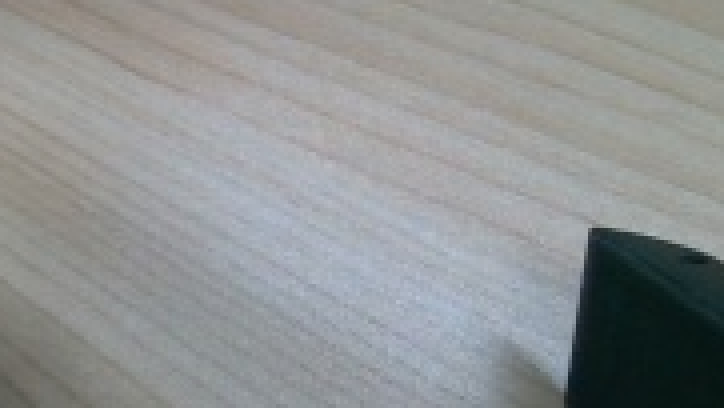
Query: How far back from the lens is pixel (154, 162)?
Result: Close to 11.8 centimetres.
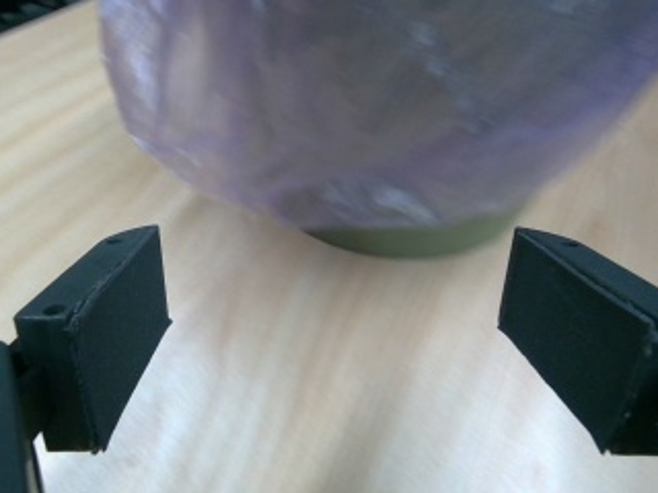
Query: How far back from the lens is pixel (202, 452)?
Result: Close to 15.5 centimetres.
